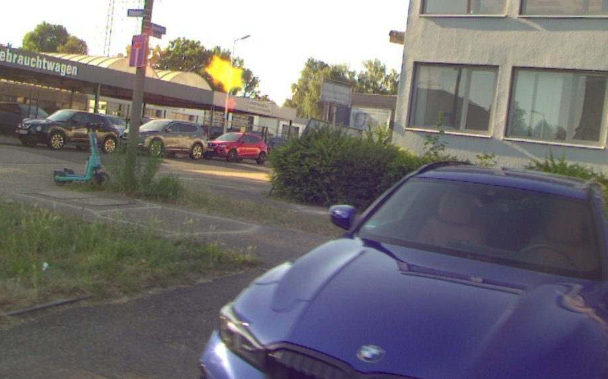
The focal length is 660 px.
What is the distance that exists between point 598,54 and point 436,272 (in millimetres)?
14090

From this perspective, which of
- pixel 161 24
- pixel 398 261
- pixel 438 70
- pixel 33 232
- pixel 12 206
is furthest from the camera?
pixel 438 70

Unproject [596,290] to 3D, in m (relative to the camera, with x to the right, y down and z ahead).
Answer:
(1.39, 0.46, 3.10)

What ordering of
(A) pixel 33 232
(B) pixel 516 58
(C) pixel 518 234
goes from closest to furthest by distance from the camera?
(C) pixel 518 234
(A) pixel 33 232
(B) pixel 516 58

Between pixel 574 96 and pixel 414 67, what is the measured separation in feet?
14.6

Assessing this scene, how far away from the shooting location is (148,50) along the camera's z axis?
12492 millimetres

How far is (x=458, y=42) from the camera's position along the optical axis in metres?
17.9

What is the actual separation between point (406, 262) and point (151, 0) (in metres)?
10.4

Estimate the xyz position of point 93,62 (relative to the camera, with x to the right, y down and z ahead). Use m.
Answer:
(-12.57, -7.35, 39.50)

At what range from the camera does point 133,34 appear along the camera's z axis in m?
12.3

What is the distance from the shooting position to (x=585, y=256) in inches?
174

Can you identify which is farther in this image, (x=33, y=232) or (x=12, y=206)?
(x=12, y=206)

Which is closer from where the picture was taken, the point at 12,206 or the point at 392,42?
the point at 12,206

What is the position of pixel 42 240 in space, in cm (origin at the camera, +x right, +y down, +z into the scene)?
(-267, 50, 681)

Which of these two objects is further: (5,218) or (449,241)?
(5,218)

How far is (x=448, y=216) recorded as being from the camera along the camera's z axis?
477 cm

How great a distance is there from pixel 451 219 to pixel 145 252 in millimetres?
3572

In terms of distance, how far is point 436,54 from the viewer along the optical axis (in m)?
18.2

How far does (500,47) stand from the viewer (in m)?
17.2

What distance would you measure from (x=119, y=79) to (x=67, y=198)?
94.0 feet

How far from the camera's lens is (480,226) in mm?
4771

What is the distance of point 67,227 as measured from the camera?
8156mm

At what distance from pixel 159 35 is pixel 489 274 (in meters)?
10.8
